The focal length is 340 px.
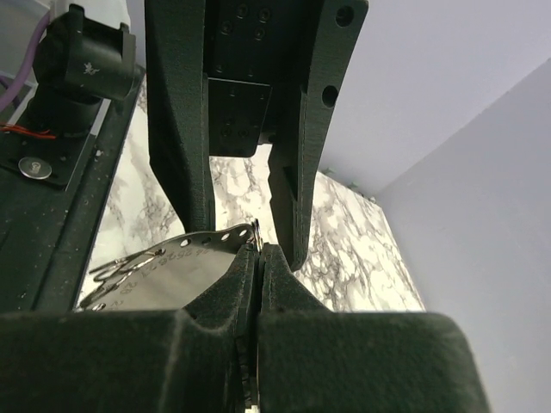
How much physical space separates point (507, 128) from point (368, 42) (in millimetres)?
395

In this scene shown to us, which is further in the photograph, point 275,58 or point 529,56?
point 529,56

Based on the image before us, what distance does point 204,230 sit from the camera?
14.0cm

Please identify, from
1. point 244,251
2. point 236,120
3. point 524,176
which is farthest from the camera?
point 524,176

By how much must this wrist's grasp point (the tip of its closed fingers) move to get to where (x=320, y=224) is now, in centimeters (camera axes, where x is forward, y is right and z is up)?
(54.9, 9.4, -1.2)

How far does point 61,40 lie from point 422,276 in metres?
0.826

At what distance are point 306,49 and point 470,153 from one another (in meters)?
0.831

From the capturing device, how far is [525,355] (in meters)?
0.610

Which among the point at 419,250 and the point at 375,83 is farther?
the point at 419,250

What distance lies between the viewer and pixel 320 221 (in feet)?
2.316

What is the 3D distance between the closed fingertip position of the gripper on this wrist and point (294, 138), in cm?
5.4

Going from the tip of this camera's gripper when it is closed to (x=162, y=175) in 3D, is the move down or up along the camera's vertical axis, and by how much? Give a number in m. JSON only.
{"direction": "up", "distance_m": 0.037}

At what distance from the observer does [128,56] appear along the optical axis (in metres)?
0.355

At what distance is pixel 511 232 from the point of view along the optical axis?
69.8 cm

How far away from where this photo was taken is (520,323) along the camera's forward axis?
0.633 metres

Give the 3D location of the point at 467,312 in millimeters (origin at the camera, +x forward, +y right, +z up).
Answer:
(714, 405, -222)

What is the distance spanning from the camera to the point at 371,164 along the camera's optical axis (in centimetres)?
93.8

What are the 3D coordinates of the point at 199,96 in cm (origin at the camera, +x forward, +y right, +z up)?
(13.3, -3.1, 4.4)

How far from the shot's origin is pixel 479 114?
84.9cm

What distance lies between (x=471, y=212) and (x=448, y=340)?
868mm

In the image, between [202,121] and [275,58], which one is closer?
[202,121]

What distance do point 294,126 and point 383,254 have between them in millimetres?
710

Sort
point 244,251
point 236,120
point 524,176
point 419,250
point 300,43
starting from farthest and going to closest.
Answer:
point 419,250, point 524,176, point 236,120, point 300,43, point 244,251

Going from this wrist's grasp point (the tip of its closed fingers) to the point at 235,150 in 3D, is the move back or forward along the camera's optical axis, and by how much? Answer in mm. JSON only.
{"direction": "forward", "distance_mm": 51}

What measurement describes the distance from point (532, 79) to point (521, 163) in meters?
0.212

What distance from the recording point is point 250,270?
0.107m

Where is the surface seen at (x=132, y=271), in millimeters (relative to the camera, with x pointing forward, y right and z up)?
(149, -65, -28)
